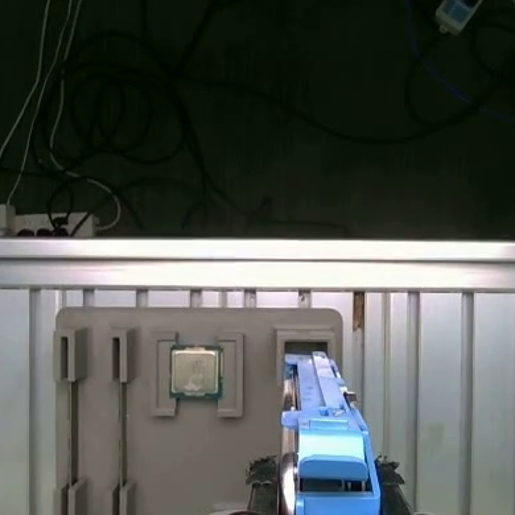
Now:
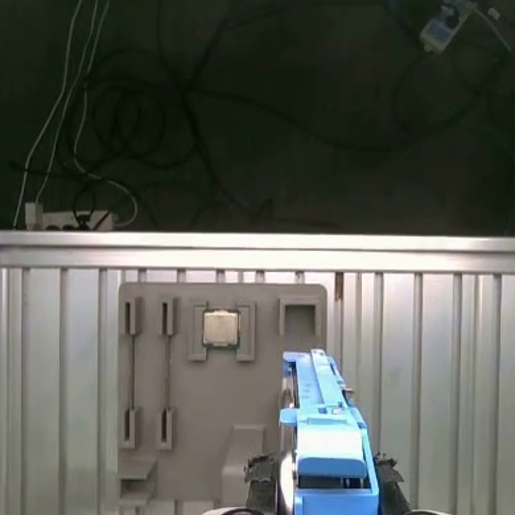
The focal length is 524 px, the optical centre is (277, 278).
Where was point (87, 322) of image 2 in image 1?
[14, 363]
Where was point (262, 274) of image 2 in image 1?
[252, 294]
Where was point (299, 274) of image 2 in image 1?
[303, 294]
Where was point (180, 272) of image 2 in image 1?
[140, 293]
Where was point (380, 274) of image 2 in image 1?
[415, 293]
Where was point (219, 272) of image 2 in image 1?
[194, 293]
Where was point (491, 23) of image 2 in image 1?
out of view
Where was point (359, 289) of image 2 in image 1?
[387, 316]
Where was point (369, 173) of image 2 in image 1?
[379, 169]
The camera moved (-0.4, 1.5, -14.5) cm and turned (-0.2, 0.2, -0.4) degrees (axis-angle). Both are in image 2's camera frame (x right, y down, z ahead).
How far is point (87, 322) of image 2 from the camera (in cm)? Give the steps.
In image 1: (14, 363)
Lens distortion: small
Corrected for the turn = (14, 363) rotated by (0.2, -0.2, 0.4) degrees = (11, 359)
Parallax in x = 11 - 87 = -76 px
Pixels from centre = 11 - 277 = -266 px
Depth = (focal length * move right - pixels from centre * move ahead) / parallax = (524 * (-0.4) - (-266) * (-14.5)) / (-76) = (-209.6 - 3857) / (-76) = -4066.6 / (-76) = 53.5 cm
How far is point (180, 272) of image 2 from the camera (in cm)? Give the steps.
In image 1: (140, 293)
Lens distortion: small
Corrected for the turn = (140, 293) rotated by (0.2, -0.2, 0.4) degrees = (138, 290)
Parallax in x = 138 - 180 = -42 px
Pixels from centre = 138 - 277 = -139 px
Depth = (focal length * move right - pixels from centre * move ahead) / parallax = (524 * (-0.4) - (-139) * (-14.5)) / (-42) = (-209.6 - 2015.5) / (-42) = -2225.1 / (-42) = 53.0 cm
